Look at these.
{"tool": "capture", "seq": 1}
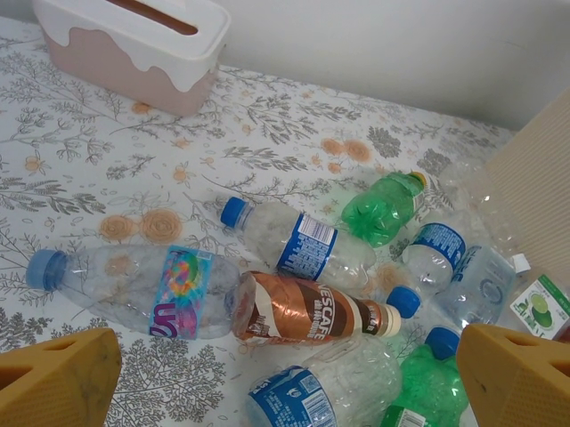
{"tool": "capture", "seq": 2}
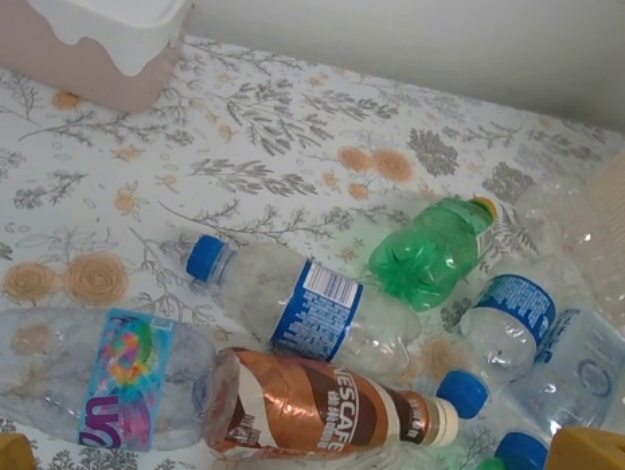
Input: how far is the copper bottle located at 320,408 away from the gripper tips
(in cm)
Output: ~20.2 centimeters
